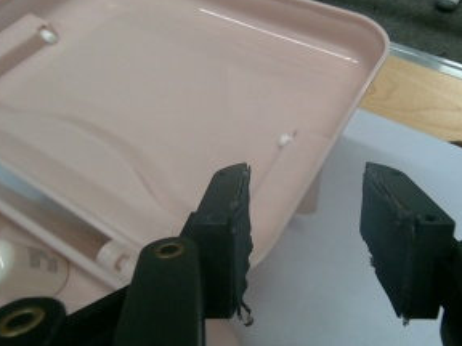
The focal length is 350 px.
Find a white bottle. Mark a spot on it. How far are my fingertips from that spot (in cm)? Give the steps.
Where the fingertips would meet: at (304, 191), depth ~ 11.2 cm
White bottle: at (2, 266), depth ~ 19.1 cm
Forward = object depth - fingertip depth = 19.1 - 11.2 = 7.9 cm
Right of the fingertips ~ -16.1 cm
Down from the fingertips ~ 4.7 cm
Total distance = sqrt(forward**2 + right**2 + down**2) = sqrt(7.9**2 + (-16.1)**2 + 4.7**2) = 18.5 cm
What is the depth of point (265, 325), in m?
0.215
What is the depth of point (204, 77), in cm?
19.3
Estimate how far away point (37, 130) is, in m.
0.174
